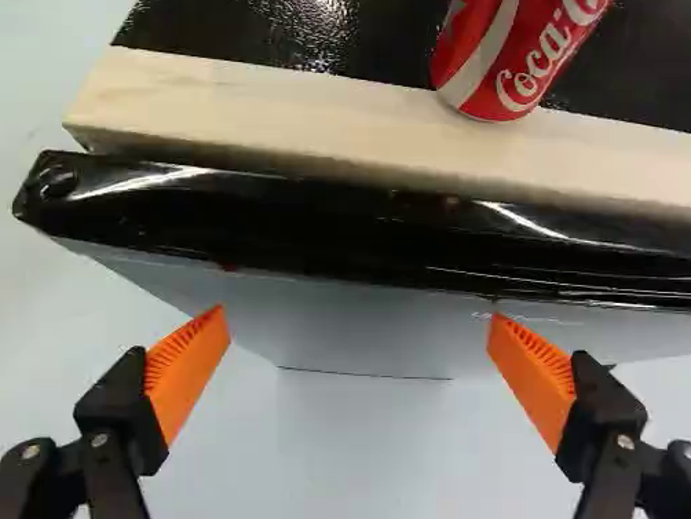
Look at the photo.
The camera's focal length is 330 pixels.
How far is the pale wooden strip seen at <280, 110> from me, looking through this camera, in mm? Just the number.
146
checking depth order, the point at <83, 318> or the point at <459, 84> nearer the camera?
point at <459, 84>
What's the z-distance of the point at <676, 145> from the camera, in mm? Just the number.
159
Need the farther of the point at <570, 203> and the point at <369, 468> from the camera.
point at <369, 468>
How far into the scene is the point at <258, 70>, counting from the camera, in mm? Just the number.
157
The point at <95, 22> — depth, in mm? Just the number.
1269
